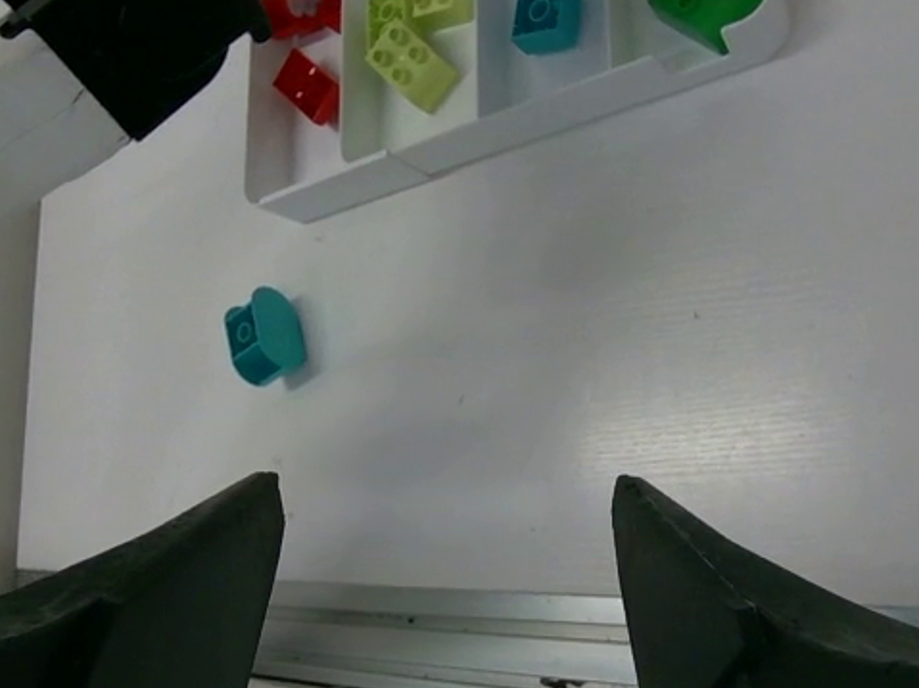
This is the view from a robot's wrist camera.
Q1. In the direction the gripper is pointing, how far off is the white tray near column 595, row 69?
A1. Roughly 32.6 cm.

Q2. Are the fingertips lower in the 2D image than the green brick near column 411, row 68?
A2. Yes.

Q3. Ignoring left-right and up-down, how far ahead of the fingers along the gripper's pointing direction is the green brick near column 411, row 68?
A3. Roughly 36.6 cm.

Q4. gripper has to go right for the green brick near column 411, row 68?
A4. No.

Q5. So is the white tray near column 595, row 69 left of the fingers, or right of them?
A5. Right.

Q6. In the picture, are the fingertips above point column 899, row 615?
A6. Yes.

